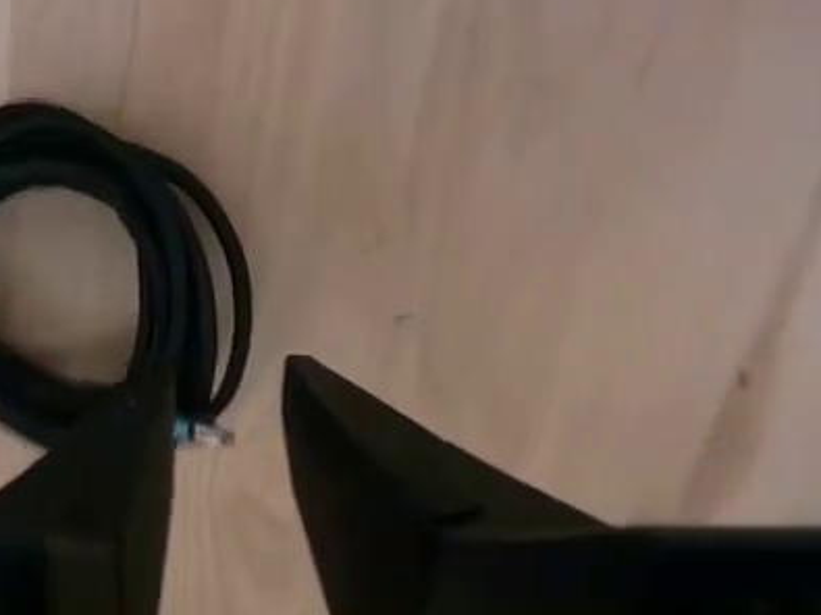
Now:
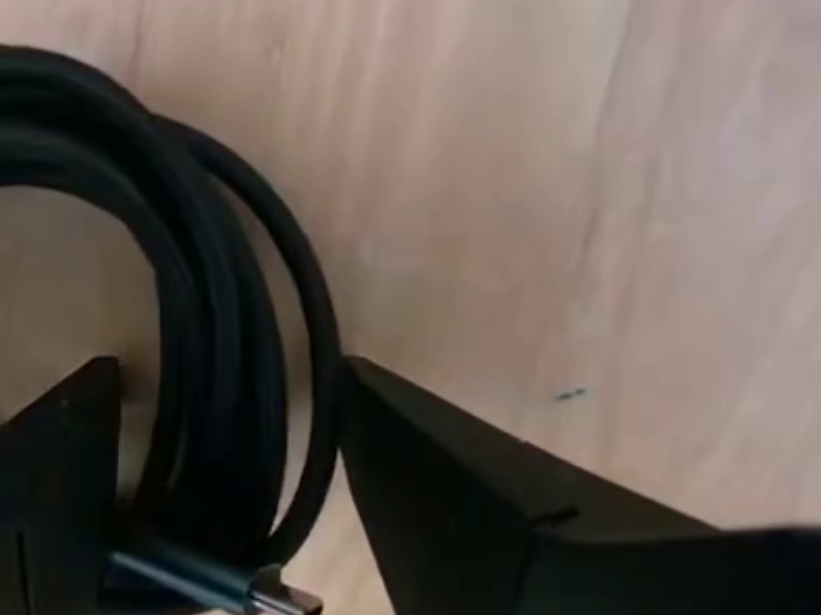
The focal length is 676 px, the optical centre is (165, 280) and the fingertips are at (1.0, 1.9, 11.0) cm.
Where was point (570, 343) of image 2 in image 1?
[403, 283]
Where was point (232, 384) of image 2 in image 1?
[182, 311]
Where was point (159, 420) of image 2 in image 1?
[138, 339]
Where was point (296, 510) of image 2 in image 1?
[226, 382]
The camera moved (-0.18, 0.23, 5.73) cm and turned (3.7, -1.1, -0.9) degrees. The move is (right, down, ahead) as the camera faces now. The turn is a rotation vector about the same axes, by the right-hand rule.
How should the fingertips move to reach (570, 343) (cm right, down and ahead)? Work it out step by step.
Same point in image 1: (403, 283)
Lens distortion: small
Without the rotation = (403, 283) rotated by (-3.7, 1.1, 0.9) degrees = (418, 331)
Shift in x = 418 − 570 = -152 px
Pixels from centre = 418 − 165 = 253 px
Depth = (focal length × move right − pixels from centre × move ahead) / shift = (676 × (-0.18) − 253 × 5.73) / (-152) = (-121.68 − 1449.69) / (-152) = -1571.37 / (-152) = 10.3 cm
Right of the camera = (x − centre x) × depth / focal length = (570 − 165) × 10.3 / 676 = 6.2 cm
Down from the camera = (y − centre y) × depth / focal length = (343 − 280) × 10.3 / 676 = 1.0 cm
From the fingertips = (right, down, depth) − fingertips = (6.2, 1.0, 10.3) − (1.0, 1.9, 11.0) = (5.2, -0.9, -0.7) cm
Is that point where the fingertips would close? no
